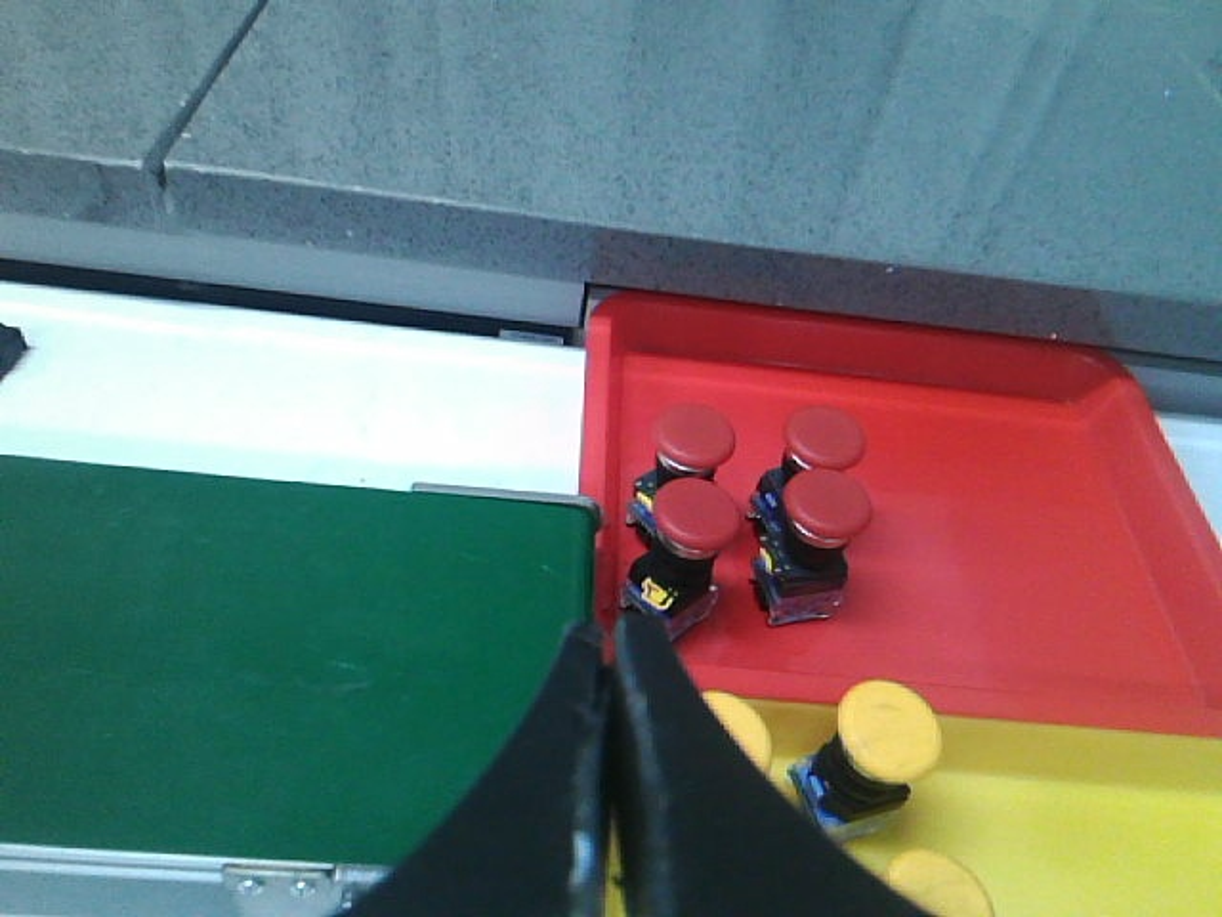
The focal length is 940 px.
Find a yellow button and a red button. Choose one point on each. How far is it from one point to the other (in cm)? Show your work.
Yellow button: pixel (884, 721), depth ~ 33.9 cm
Red button: pixel (697, 516), depth ~ 39.1 cm
Gap in the image plane ~ 9.2 cm
Depth gap = 39.1 - 33.9 = 5.2 cm
Distance = sqrt(gap in the image plane**2 + depth gap**2) = sqrt(9.2**2 + 5.2**2) = 10.6 cm
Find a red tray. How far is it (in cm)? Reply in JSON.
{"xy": [1037, 558], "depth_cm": 49.8}
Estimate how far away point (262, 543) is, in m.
0.364
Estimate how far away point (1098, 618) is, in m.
0.475
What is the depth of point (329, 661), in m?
0.336
